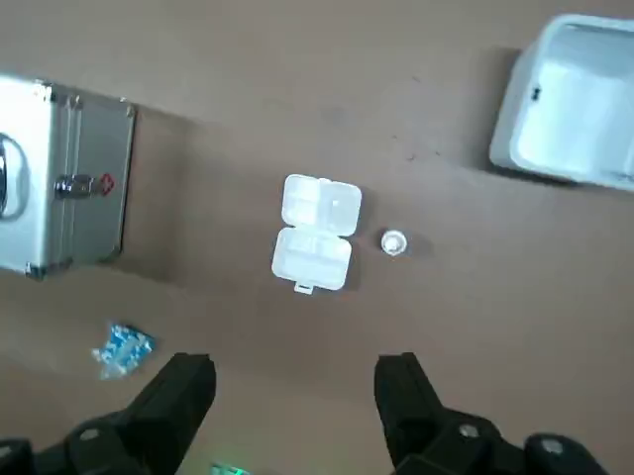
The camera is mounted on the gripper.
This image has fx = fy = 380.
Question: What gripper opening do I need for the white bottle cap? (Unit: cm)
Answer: The real-world width of the white bottle cap is close to 3.3 cm.

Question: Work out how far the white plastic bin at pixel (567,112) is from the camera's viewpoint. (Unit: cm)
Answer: The white plastic bin at pixel (567,112) is at a depth of 47.7 cm.

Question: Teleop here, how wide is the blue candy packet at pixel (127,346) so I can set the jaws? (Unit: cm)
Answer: From the image, the width of the blue candy packet at pixel (127,346) is estimated at 6.8 cm.

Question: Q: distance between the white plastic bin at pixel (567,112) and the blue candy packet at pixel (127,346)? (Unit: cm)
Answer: The real-world distance between the white plastic bin at pixel (567,112) and the blue candy packet at pixel (127,346) is approximately 73.3 cm.

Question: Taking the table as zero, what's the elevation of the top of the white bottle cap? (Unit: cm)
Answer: Measured up from the table, the highest point of the white bottle cap is at 4.2 cm.

